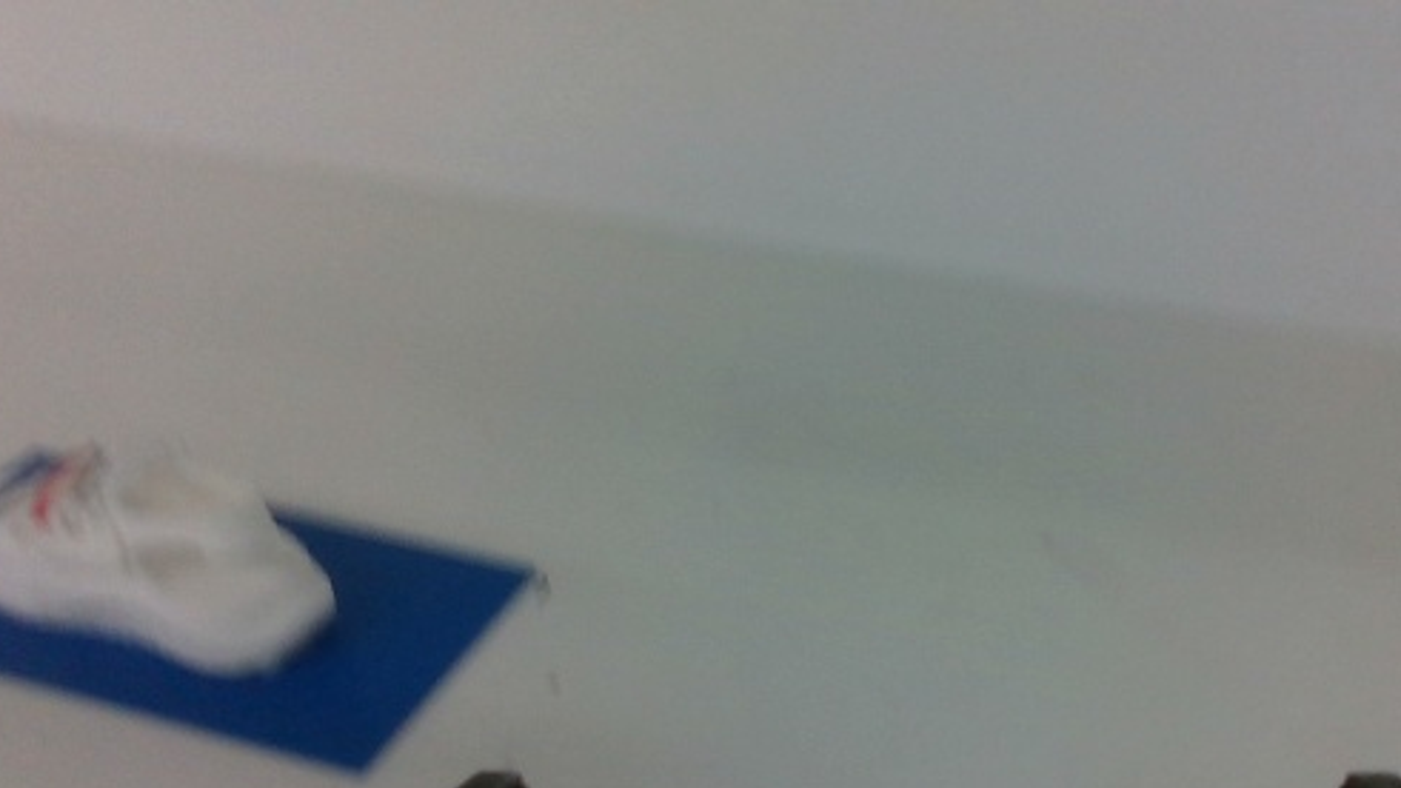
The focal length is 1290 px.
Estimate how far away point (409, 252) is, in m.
0.619
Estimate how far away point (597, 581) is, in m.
0.442
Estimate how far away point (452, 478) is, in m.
0.483
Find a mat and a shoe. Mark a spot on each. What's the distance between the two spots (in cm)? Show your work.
Mat: at (389, 643), depth ≈ 41.0 cm
Shoe: at (144, 558), depth ≈ 39.5 cm
Difference in the image plane ≈ 7.4 cm
Depth difference = 41.0 - 39.5 = 1.5 cm
Straight-line distance = √(difference in the image plane² + depth difference²) = √(7.4² + 1.5²) = 7.6 cm
